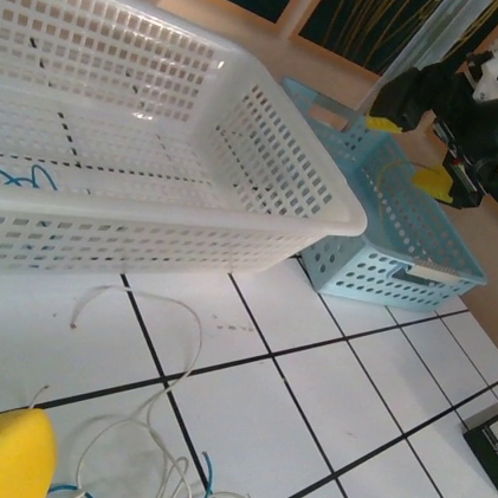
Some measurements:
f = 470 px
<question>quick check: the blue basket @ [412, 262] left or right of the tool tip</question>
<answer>Right, judging by the image.</answer>
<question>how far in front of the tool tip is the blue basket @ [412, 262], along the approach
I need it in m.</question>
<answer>The blue basket @ [412, 262] is 0.326 m ahead.</answer>
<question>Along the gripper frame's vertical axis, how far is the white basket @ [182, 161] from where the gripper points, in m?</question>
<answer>You'd move 0.045 m down.</answer>
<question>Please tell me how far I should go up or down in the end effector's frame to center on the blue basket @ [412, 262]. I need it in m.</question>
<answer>Move the gripper 0.121 m down.</answer>
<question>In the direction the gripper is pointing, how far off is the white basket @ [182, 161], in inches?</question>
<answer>Still 15.8 in.</answer>
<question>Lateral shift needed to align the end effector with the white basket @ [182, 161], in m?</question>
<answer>That's 0.099 m left.</answer>
